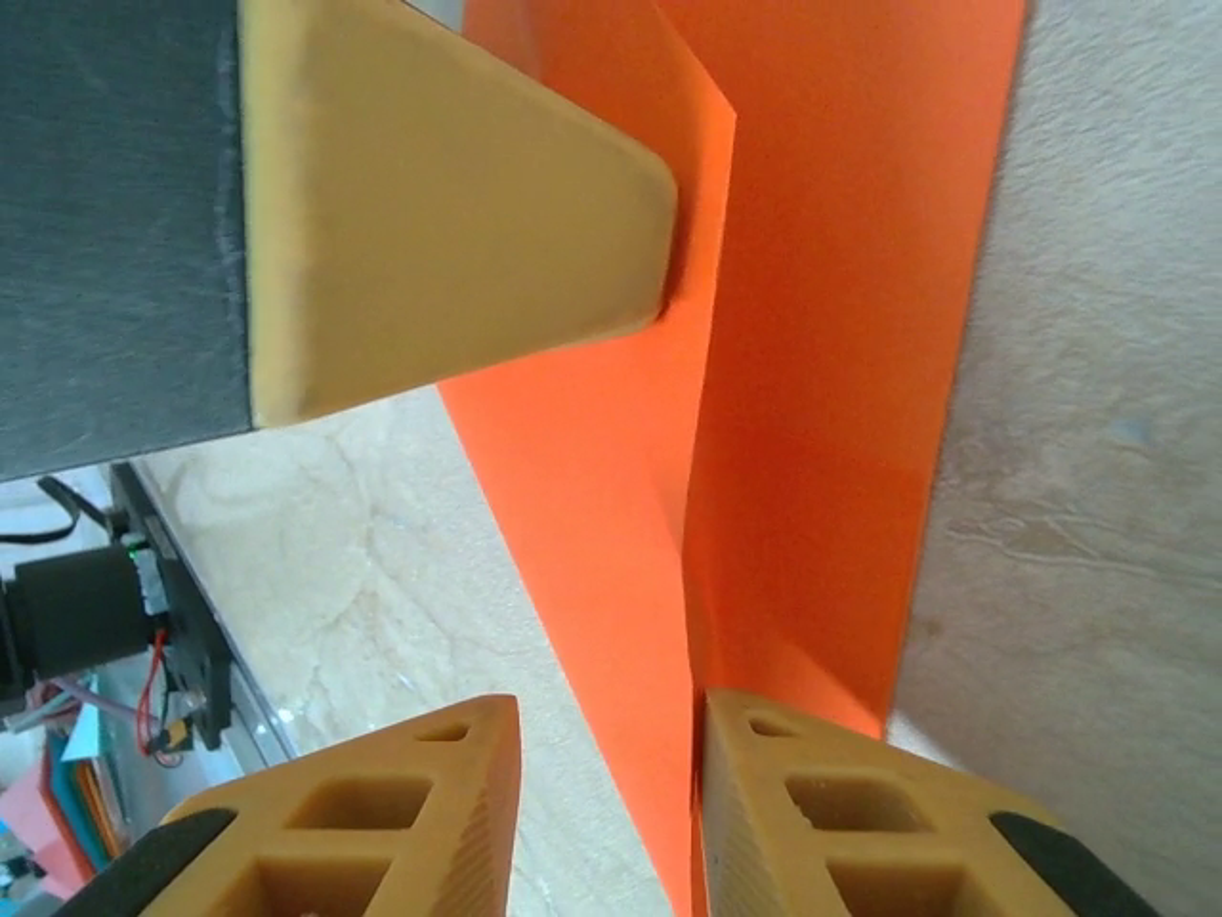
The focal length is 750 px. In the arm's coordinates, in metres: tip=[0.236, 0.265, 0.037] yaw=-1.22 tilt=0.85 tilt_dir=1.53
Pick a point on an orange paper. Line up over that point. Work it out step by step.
Orange paper: at (707, 482)
Spot straight below the gripper: (732, 665)
Error right in the picture: about -0.007 m
Error up in the picture: about 0.026 m
Picture right, in the arm's axes = (cos(yaw), sin(yaw)) = (cos(-1.22), sin(-1.22)) = (0.344, -0.939)
Picture up, in the arm's axes = (-sin(yaw), cos(yaw)) = (0.939, 0.344)
Move = error right * picture right + error up * picture up = -0.007 * (0.344, -0.939) + 0.026 * (0.939, 0.344) = (0.022, 0.016) m
Goal = tip + move = (0.236, 0.265) + (0.022, 0.016) = (0.258, 0.281) m
Length of the move = sqrt(0.022^2 + 0.016^2) = 0.027 m
Lined up before moving (within 0.02 m)? 0.027 >= 0.02, so no
